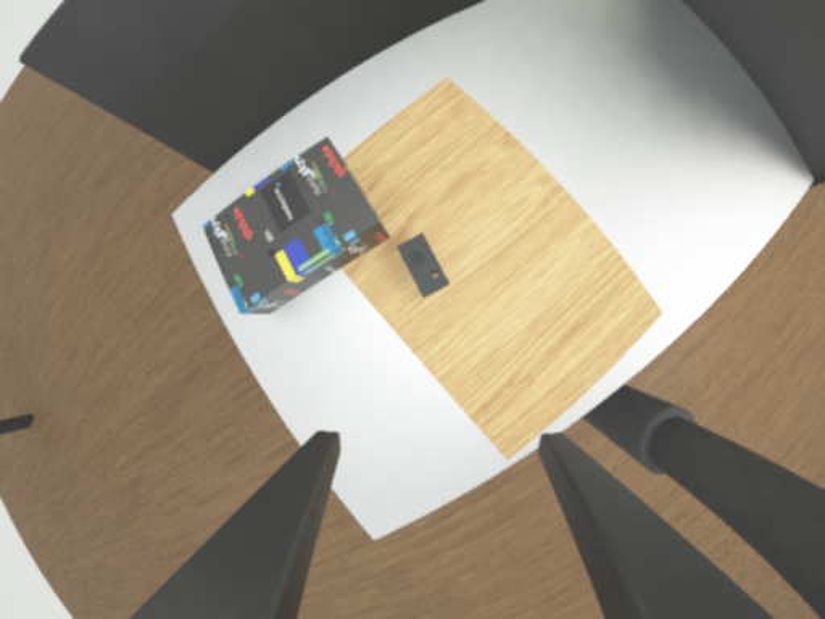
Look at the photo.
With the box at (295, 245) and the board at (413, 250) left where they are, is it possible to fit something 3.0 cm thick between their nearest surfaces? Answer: Nope
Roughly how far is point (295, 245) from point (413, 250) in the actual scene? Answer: 12.4 cm
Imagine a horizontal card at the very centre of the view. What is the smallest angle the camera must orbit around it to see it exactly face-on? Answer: 6 degrees
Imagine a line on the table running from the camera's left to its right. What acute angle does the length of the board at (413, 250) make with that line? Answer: 63 degrees
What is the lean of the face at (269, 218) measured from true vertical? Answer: 90 degrees
